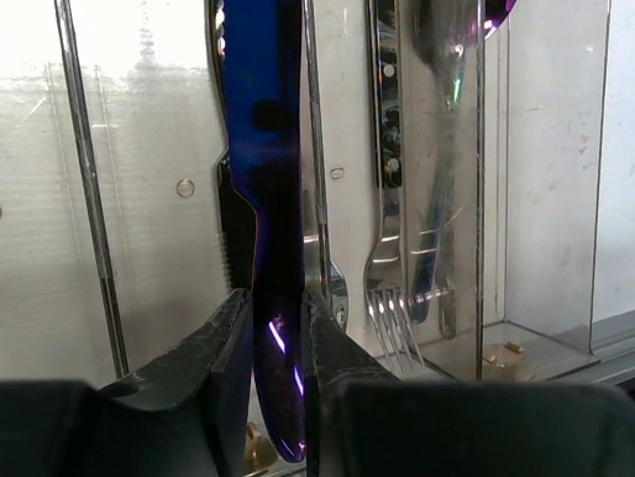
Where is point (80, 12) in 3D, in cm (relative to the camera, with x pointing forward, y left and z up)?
(19.0, 9.5, 9.0)

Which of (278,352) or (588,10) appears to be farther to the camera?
(588,10)

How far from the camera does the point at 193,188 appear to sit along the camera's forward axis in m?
0.220

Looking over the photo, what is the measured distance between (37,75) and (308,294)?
14.3cm

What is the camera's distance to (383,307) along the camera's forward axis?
0.895 ft

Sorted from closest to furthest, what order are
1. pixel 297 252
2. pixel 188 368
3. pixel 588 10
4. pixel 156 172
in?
pixel 188 368 → pixel 297 252 → pixel 156 172 → pixel 588 10

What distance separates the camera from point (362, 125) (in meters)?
0.253

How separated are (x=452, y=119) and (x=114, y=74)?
0.171 m

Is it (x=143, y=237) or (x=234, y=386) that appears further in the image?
(x=143, y=237)

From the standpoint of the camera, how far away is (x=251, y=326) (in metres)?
0.122

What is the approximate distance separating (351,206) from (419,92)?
7.2 centimetres

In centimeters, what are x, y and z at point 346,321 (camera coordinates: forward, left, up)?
(26.4, -1.6, -4.5)

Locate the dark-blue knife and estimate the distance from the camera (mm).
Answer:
(266,182), 130 mm

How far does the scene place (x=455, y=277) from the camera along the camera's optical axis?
24.7 cm

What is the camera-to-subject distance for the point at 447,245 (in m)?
0.249

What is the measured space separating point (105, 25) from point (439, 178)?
170 millimetres

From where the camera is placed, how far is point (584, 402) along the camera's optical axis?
1.35 inches

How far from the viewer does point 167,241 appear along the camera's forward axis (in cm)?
21.9
